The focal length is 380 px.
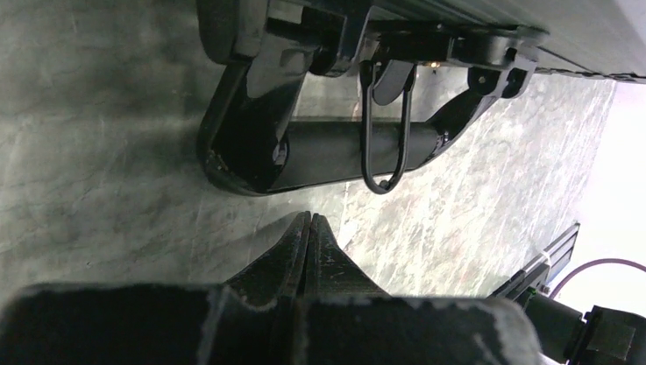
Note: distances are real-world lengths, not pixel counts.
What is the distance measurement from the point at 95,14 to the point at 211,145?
4.0 cm

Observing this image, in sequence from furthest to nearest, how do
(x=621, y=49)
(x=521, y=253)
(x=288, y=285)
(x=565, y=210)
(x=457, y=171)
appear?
(x=565, y=210) → (x=521, y=253) → (x=457, y=171) → (x=621, y=49) → (x=288, y=285)

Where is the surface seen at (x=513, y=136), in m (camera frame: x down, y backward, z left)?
(-0.038, -0.304, -0.155)

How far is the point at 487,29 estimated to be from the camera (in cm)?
10.1

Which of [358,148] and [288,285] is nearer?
[288,285]

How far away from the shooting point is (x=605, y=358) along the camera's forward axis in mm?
355

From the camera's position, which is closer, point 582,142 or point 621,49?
point 621,49

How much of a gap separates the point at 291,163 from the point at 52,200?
0.205ft

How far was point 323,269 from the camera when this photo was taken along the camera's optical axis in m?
0.088

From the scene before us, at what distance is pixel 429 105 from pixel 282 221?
10.7cm

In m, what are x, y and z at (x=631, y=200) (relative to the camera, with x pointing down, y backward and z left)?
(0.029, -0.588, -0.491)

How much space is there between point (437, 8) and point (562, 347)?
1.422ft

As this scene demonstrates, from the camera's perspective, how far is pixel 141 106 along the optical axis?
0.334 feet

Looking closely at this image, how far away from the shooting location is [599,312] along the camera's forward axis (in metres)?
0.392

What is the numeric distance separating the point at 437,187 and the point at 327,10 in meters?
0.175

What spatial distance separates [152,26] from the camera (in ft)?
0.321

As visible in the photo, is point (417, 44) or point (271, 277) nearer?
point (271, 277)

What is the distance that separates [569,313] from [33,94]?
0.494 m

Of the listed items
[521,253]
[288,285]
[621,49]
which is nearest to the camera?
[288,285]

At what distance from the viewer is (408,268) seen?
23.9cm

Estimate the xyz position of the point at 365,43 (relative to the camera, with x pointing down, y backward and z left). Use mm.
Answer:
(-48, -131, -15)

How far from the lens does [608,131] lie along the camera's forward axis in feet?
1.936

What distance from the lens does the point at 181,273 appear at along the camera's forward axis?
125 millimetres
